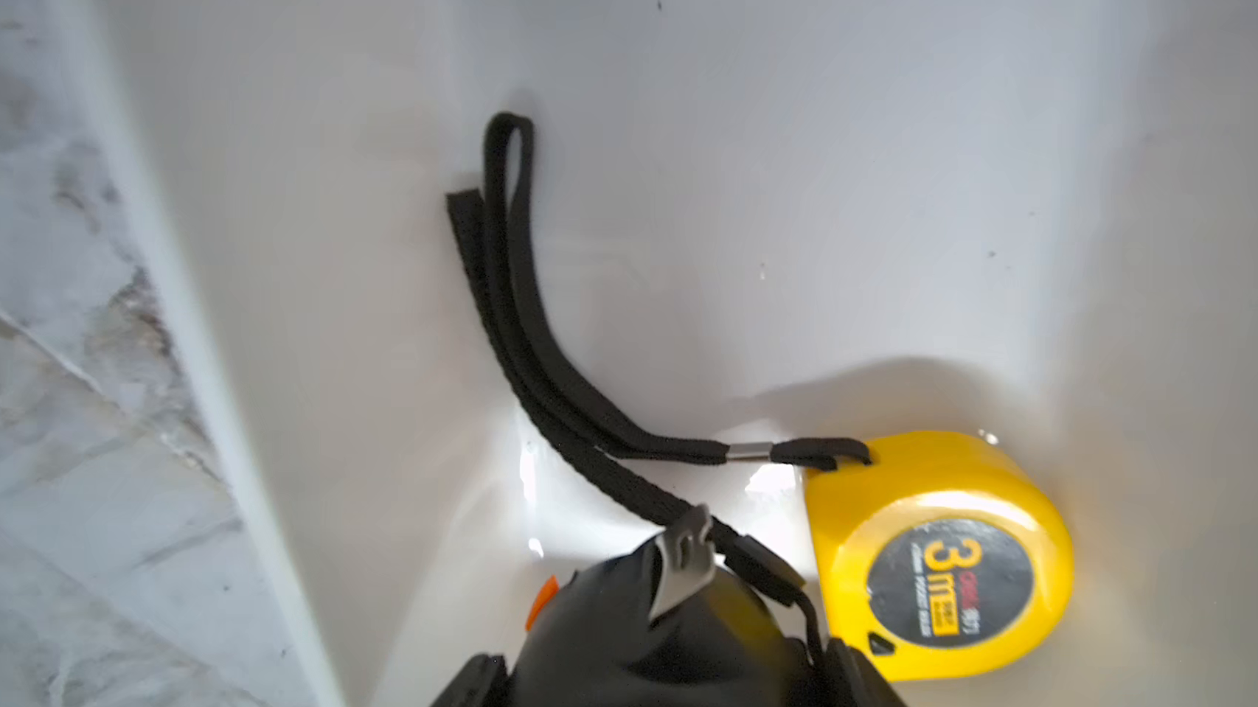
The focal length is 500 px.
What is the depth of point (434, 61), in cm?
10.5
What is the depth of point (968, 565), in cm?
11.0
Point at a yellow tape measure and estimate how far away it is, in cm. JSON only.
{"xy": [942, 541], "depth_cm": 10.9}
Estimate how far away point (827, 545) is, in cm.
11.4
